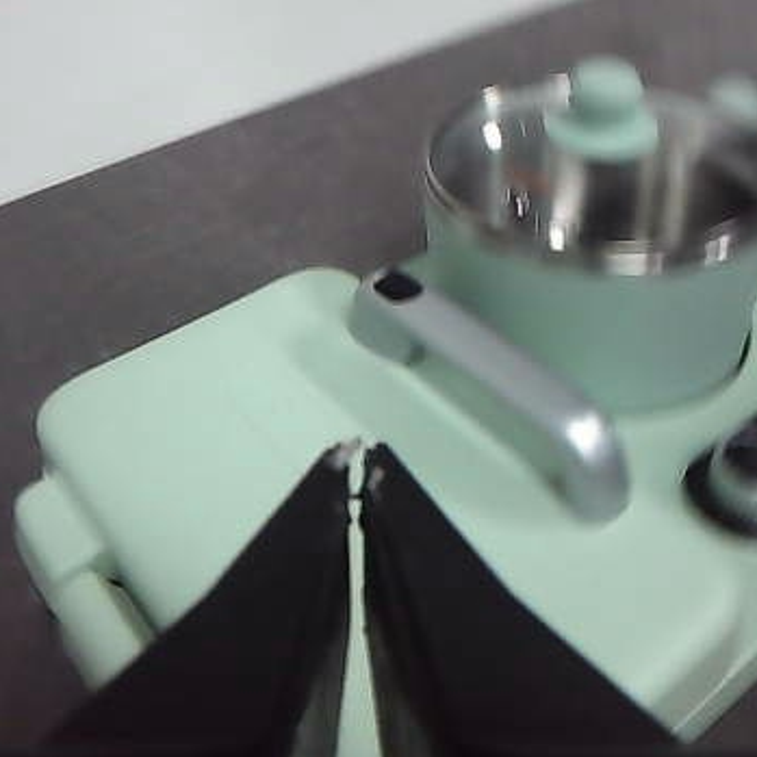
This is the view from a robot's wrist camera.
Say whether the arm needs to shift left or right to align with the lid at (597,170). Right
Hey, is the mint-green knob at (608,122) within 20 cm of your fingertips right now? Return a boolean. False
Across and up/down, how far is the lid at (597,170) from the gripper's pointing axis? Right 10.6 cm and down 5.3 cm
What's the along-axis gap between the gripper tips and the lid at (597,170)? Roughly 31.8 cm
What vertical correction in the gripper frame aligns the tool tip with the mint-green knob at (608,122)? Down 3.1 cm
